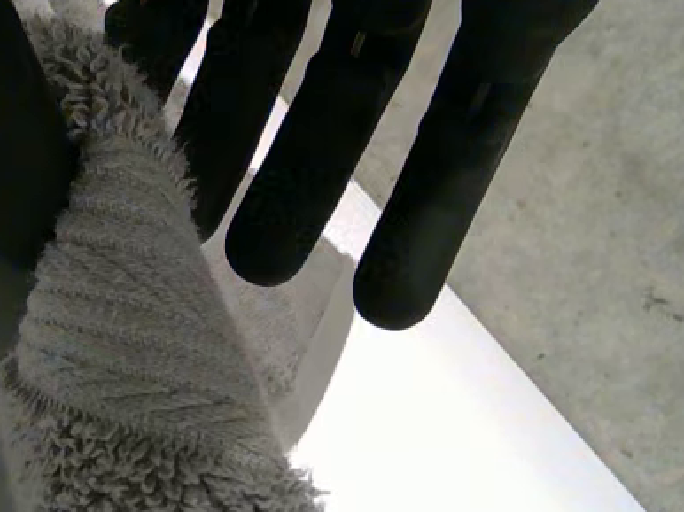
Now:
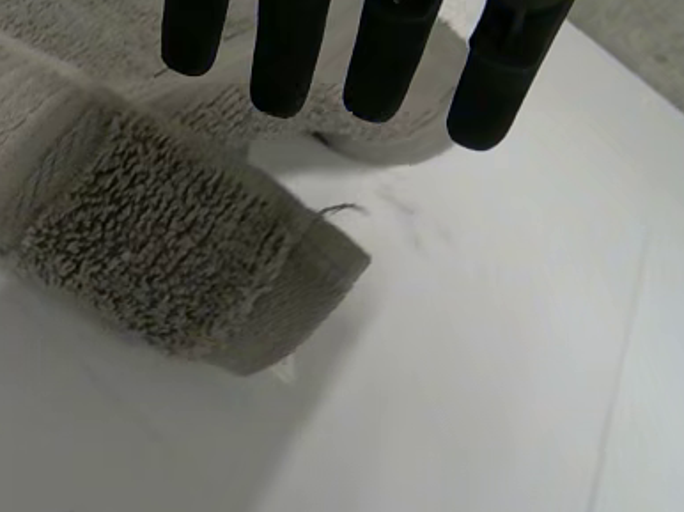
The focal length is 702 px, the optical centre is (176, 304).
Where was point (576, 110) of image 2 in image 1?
[574, 509]
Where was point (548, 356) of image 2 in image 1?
out of view
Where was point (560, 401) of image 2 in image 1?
out of view
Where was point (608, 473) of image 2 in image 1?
out of view
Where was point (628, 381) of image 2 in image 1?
out of view
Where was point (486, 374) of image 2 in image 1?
out of view
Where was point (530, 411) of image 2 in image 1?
out of view
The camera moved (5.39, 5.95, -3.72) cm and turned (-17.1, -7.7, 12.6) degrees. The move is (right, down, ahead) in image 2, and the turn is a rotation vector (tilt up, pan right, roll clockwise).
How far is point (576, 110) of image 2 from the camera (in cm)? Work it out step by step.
Same point in image 1: (574, 509)
Lens distortion: small
Corrected for the turn = (574, 509) rotated by (17.1, 7.7, -12.6) degrees = (713, 196)
Shift in x = 713 - 576 = 137 px
Pixels from centre = 713 - 176 = 537 px
Depth = (focal length × move right - pixels from centre × move ahead) / shift = (702 × 5.39 - 537 × (-3.72)) / 137 = (3783.78 - (-1997.64)) / 137 = 5781.42 / 137 = 42.2 cm
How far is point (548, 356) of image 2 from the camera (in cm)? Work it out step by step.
Same point in image 1: out of view, so can't triangulate
Depth by eye ≈ 26.4 cm
